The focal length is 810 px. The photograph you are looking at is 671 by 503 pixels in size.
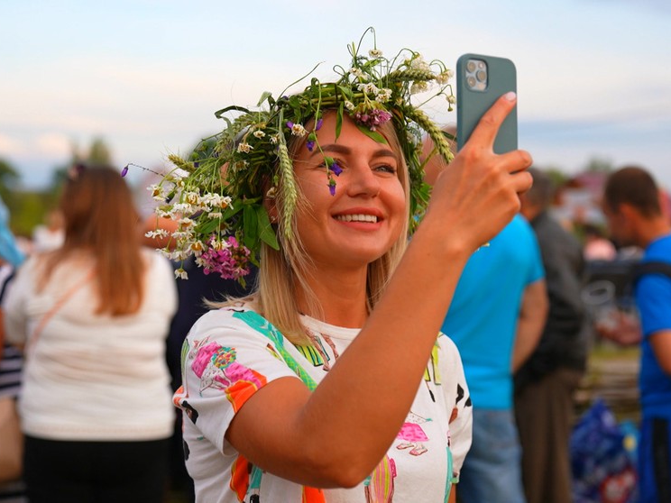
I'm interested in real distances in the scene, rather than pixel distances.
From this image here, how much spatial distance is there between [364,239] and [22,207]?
138ft

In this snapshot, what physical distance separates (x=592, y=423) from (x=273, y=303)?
14.4ft

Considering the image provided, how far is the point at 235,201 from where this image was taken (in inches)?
73.5

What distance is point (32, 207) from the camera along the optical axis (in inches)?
1474

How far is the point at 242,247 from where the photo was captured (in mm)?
1883

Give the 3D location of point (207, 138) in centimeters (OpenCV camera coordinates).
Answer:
(-30, -27, 191)

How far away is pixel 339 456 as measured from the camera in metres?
1.22

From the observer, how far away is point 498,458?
3848 mm

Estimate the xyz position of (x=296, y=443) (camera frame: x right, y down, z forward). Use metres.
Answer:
(-0.06, 0.30, 1.26)

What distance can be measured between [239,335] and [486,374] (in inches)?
100.0

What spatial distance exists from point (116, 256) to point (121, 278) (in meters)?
0.10

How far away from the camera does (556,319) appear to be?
16.0ft

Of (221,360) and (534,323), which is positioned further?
(534,323)

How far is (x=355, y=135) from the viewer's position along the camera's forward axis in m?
1.80

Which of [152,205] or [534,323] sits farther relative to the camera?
[534,323]

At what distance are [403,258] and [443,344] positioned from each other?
0.79 metres

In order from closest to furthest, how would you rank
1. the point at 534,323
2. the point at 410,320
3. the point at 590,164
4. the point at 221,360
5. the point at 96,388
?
the point at 410,320 → the point at 221,360 → the point at 96,388 → the point at 534,323 → the point at 590,164

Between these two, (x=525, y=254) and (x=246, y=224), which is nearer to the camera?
(x=246, y=224)

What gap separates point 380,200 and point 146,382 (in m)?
2.22

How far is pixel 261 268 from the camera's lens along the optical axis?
1878 millimetres

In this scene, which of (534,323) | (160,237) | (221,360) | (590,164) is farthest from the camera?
(590,164)

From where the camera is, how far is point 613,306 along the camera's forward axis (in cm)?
907

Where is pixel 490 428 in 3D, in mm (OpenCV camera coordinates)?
(746, 855, 3903)
